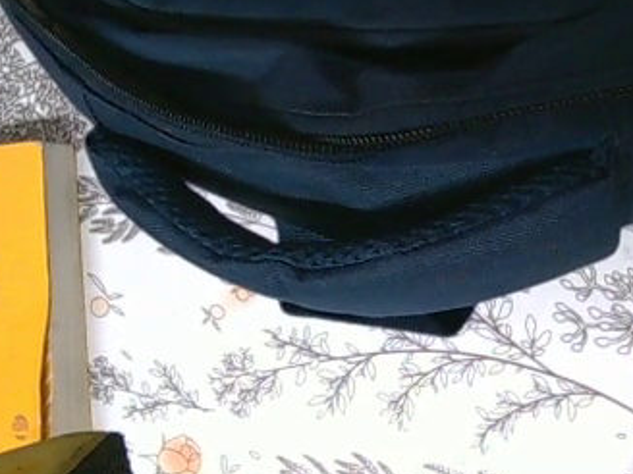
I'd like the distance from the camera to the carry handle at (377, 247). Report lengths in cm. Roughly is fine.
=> Approximately 19 cm.
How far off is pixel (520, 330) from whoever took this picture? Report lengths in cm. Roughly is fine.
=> I'd estimate 24 cm.
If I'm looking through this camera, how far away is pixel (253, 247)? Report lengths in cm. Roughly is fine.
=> 20 cm, roughly.
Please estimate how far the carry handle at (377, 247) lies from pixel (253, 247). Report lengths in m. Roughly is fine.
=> About 0.03 m.
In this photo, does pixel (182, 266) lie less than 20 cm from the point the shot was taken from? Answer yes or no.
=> no
